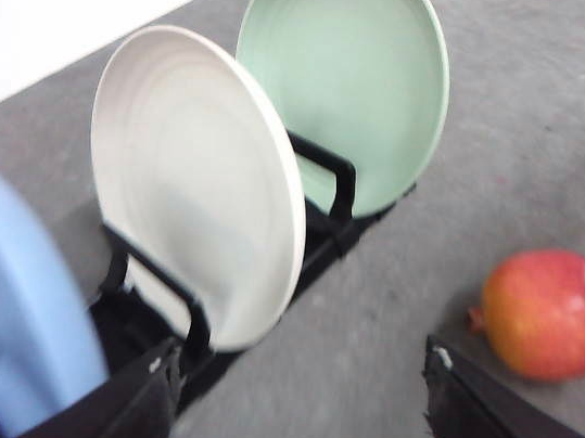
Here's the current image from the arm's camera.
Q1. How much farther into the scene does the spot at (100, 242) lie than the spot at (178, 76)?
A1. 11.9 centimeters

Q2. Which is closer to the camera if you compare the spot at (567, 120) and the spot at (168, 118)?
A2. the spot at (168, 118)

Q3. how far between the spot at (59, 23) and the spot at (100, 242)
A3. 33.5 centimeters

Q4. the depth at the spot at (59, 23)?
A4. 62.4 centimeters

Q5. Determine the distance from the spot at (361, 153) to the spot at (178, 76).
A5. 15.5 centimeters

